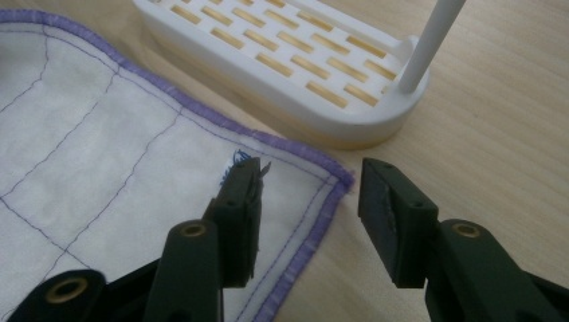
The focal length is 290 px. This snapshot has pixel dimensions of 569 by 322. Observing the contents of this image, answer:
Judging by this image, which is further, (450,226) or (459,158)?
(459,158)

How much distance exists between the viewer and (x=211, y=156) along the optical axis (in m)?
0.143

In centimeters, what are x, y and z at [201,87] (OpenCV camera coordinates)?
(-4.4, -4.0, 15.8)

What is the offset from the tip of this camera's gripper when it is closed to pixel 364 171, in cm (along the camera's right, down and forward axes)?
(1.8, -0.5, -1.4)

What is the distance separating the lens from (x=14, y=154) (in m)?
0.149

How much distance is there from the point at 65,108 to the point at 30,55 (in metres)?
0.049

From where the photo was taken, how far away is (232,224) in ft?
0.230

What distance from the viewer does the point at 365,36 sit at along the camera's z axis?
0.481 ft

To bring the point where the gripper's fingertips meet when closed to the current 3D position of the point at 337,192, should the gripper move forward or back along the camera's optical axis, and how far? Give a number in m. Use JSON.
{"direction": "forward", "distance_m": 0.020}

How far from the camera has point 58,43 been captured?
17.5 cm

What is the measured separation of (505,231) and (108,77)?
0.213 metres

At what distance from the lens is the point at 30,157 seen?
14.8 centimetres

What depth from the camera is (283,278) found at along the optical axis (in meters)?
0.120

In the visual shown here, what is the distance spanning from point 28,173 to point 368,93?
171 mm

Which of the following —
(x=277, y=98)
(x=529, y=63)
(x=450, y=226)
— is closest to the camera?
(x=450, y=226)

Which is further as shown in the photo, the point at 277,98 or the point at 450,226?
the point at 277,98

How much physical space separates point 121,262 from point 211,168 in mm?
56

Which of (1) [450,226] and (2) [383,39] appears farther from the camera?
(2) [383,39]

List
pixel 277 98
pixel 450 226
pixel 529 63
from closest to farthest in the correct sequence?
pixel 450 226 → pixel 277 98 → pixel 529 63

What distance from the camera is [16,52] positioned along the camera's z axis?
0.174m

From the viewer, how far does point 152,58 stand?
6.60 inches

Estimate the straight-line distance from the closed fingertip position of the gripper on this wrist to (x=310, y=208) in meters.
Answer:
0.022

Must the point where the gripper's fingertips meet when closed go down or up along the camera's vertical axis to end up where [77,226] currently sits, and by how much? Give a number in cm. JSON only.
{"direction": "down", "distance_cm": 2.1}

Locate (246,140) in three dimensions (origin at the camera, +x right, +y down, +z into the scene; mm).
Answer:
(-18, -11, 145)

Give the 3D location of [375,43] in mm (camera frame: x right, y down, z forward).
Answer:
(46, -59, 145)

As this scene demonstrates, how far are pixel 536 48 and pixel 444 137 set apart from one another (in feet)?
0.255

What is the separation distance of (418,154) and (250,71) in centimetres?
8.7
